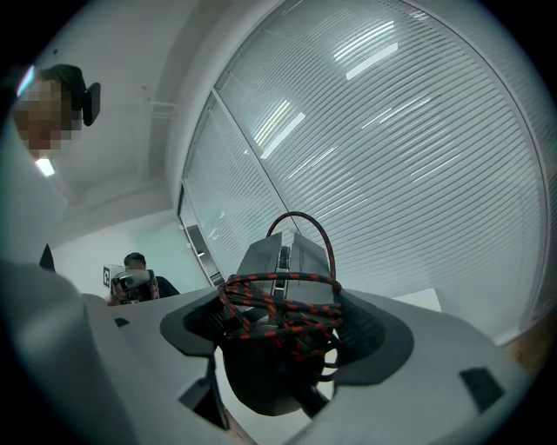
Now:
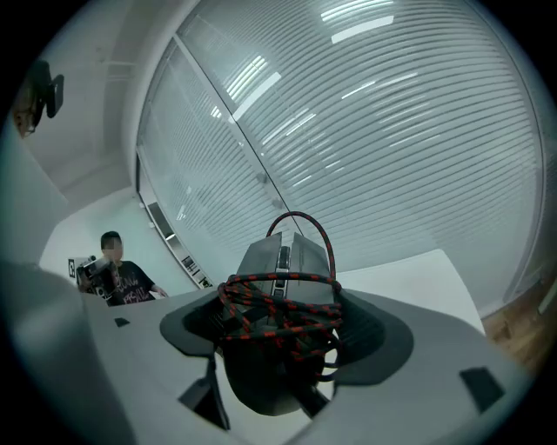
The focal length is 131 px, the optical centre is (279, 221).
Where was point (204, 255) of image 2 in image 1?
hidden
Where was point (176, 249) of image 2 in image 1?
[206, 266]
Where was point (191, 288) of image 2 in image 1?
hidden
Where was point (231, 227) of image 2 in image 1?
hidden
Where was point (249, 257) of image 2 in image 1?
on the gripper
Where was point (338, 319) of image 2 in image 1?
on the gripper
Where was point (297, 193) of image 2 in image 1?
hidden
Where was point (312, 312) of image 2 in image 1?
on the gripper
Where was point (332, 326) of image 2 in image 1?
on the gripper
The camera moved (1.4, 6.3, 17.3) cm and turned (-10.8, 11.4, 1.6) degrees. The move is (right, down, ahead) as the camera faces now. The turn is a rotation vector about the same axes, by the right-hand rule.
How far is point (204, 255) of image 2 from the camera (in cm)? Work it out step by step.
In image 1: hidden, so can't triangulate
Depth by eye ~ 104.4 cm
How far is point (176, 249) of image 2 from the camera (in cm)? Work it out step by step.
In image 1: (206, 266)
Lens distortion: too large to triangulate
Depth by eye ~ 236.4 cm
